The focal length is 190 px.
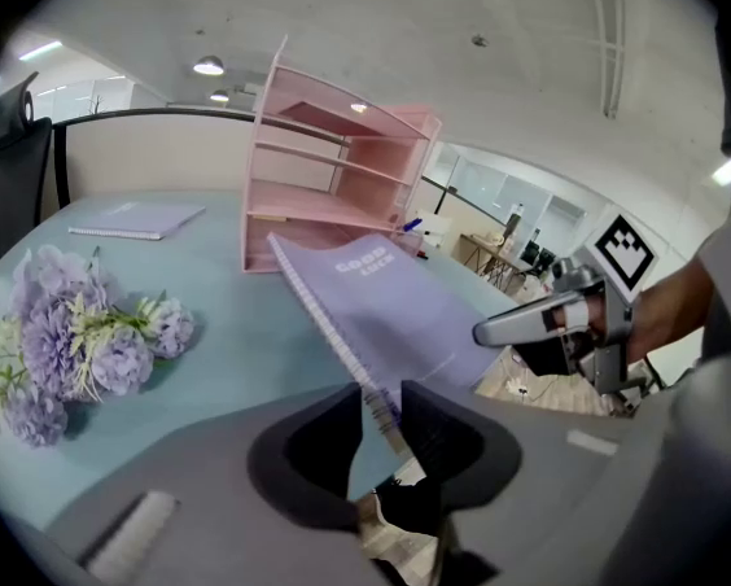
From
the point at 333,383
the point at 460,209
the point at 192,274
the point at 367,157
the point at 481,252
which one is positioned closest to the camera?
the point at 333,383

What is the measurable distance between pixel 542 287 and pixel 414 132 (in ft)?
12.538

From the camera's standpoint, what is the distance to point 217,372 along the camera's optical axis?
12.7 cm

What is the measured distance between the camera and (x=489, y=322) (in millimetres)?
160

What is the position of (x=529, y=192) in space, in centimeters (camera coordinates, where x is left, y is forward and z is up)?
(-389.9, 344.6, 239.4)

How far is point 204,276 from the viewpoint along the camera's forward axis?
20.2 cm

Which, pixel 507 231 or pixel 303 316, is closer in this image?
pixel 303 316

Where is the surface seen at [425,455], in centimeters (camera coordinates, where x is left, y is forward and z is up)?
(-2.8, 7.6, -7.9)

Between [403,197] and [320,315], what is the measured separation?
33.2 centimetres

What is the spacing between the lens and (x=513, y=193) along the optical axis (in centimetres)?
370.5

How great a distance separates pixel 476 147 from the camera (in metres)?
2.734

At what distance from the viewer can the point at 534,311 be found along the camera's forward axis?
5.11 inches

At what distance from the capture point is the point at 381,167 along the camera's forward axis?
0.361m

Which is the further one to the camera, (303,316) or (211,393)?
(303,316)

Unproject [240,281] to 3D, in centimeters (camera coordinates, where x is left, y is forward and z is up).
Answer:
(15.6, 21.9, 1.3)

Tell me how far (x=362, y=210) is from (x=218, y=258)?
0.959ft

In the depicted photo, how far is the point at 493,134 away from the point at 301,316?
4.266 meters

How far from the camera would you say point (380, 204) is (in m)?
0.378

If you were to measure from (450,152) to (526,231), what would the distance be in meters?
2.794

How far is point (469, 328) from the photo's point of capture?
0.605 feet

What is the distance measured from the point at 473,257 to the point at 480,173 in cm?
411.5

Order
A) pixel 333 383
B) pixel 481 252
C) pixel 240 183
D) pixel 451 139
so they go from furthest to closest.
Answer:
pixel 451 139, pixel 481 252, pixel 240 183, pixel 333 383

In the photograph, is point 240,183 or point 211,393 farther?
point 240,183
